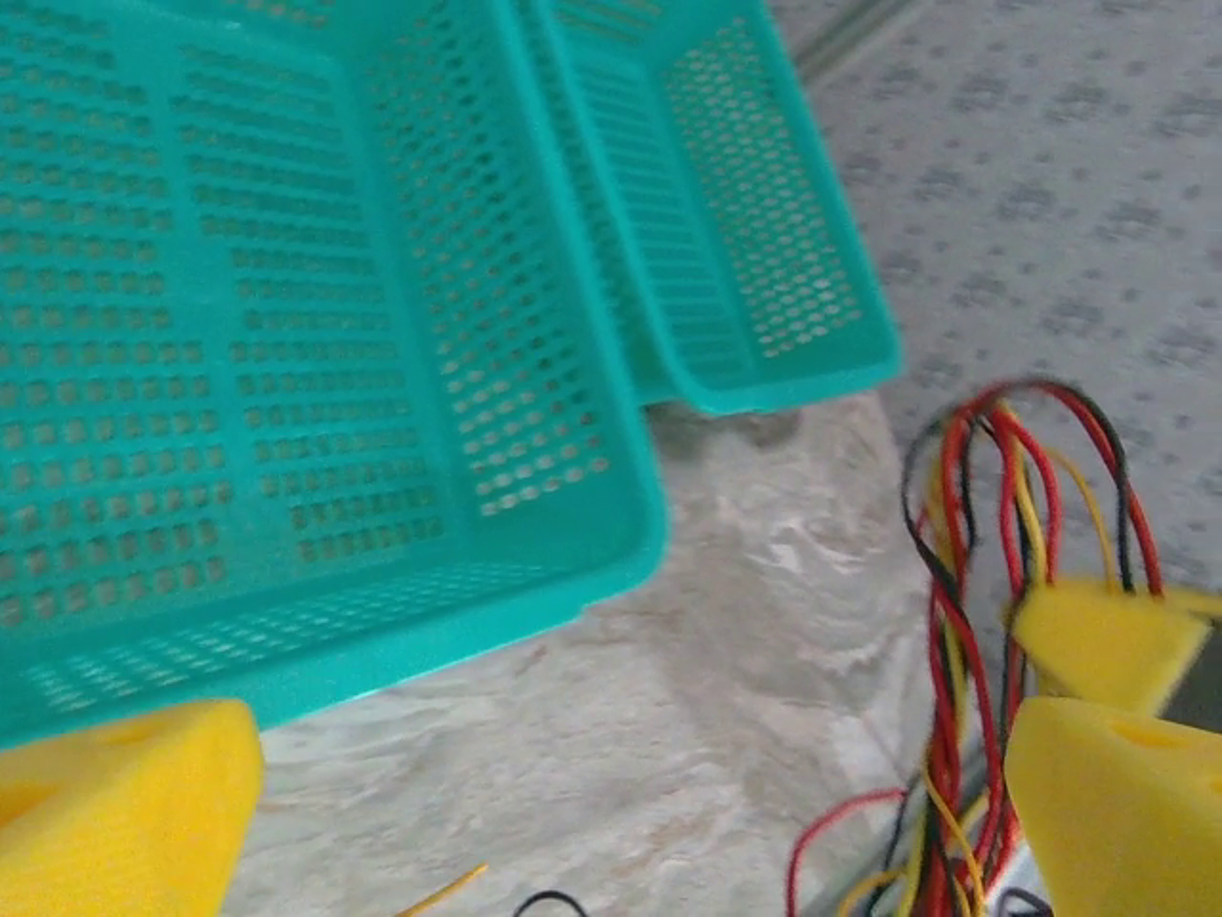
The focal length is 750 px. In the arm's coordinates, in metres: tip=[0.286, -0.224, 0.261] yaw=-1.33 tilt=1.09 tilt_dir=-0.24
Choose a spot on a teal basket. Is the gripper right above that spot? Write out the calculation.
Teal basket: pixel (325, 444)
Spot straight below the gripper: (173, 794)
Offset right in the image ≈ 0.027 m
Offset up in the image ≈ 0.145 m
Image right, in the arm's axes = (cos(yaw), sin(yaw)) = (cos(-1.33), sin(-1.33)) = (0.238, -0.971)
Image up, in the arm's axes = (-sin(yaw), cos(yaw)) = (0.971, 0.238)
Move = offset right * image right + offset up * image up = 0.027 * (0.238, -0.971) + 0.145 * (0.971, 0.238) = (0.147, 0.008) m
New position = tip + move = (0.286, -0.224) + (0.147, 0.008) = (0.433, -0.216) m
Length of the move = sqrt(0.147^2 + 0.008^2) = 0.147 m
Lined up (within 0.02 m)? 0.147 >= 0.02, so no
